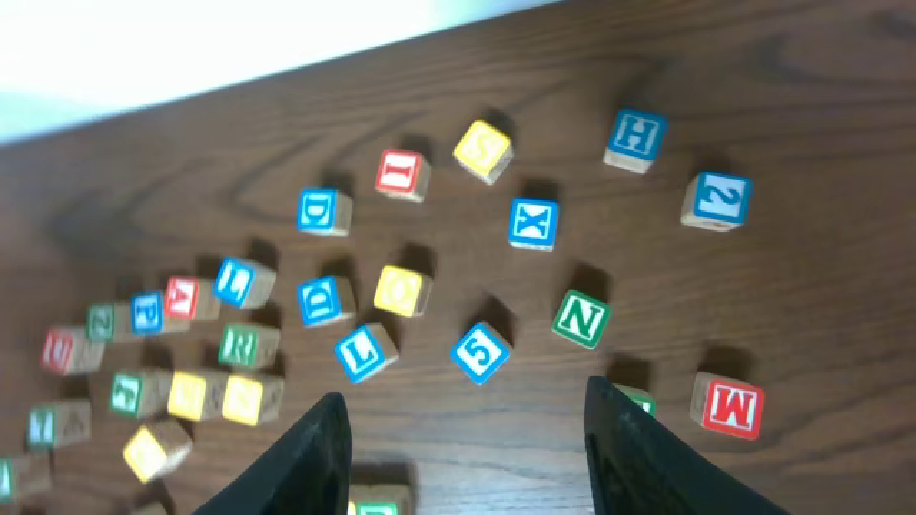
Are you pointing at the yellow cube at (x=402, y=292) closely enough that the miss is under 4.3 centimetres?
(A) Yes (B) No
B
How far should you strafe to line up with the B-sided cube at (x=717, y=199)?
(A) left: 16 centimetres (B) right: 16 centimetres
B
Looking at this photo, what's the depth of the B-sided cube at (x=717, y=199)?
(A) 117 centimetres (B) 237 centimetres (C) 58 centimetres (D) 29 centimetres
D
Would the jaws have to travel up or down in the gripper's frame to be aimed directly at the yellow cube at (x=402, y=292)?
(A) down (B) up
A
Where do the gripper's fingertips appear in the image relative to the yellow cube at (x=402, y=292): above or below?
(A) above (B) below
B
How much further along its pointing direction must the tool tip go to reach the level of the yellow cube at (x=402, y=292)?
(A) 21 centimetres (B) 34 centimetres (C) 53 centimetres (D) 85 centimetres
A
